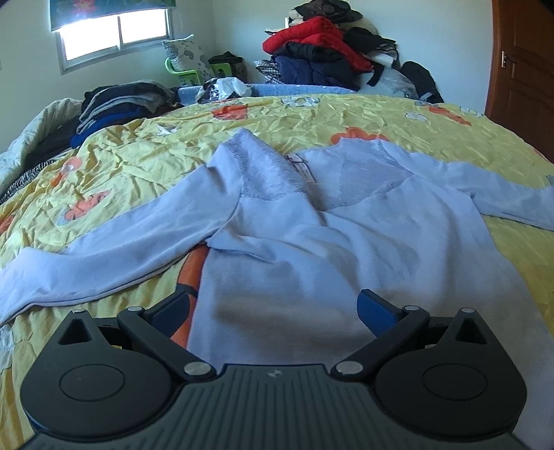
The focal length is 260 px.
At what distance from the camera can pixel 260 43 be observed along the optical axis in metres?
2.010

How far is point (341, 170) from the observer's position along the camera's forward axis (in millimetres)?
306

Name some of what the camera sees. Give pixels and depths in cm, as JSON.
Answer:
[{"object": "crumpled yellow quilt", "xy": [145, 162], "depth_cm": 36.8}]

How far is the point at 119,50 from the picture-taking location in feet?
4.750

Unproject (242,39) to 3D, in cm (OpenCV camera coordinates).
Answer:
(-30.8, -190.7, 206.6)

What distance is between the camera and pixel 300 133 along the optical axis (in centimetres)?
40.9

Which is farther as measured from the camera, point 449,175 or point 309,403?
point 449,175

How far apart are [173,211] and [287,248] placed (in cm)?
12.9

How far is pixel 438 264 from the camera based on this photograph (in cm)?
17.8

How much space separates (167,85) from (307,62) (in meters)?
1.394

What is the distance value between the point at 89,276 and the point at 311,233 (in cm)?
20.1

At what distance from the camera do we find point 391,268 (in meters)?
0.182

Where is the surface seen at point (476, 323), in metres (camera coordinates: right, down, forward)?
(0.073, 0.034, 0.068)

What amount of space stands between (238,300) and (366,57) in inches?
69.45

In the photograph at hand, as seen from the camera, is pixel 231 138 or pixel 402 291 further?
pixel 231 138

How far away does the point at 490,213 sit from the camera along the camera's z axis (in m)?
0.228

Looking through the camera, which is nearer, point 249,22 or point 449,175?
point 449,175

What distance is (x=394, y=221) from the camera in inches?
8.96
